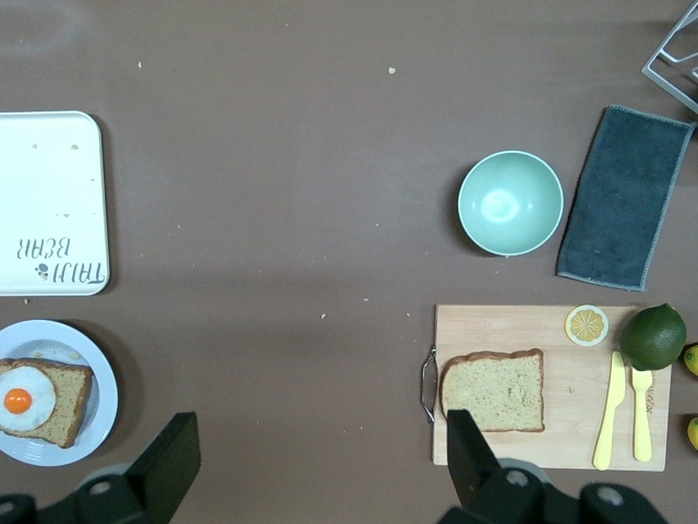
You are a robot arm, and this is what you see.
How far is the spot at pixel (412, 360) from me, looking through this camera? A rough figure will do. 62 cm
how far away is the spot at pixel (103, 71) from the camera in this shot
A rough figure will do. 60 cm
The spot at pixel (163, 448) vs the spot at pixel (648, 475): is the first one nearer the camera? yes
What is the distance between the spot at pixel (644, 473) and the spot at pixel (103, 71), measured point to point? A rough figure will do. 98 cm
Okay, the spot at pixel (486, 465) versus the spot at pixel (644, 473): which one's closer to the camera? the spot at pixel (486, 465)
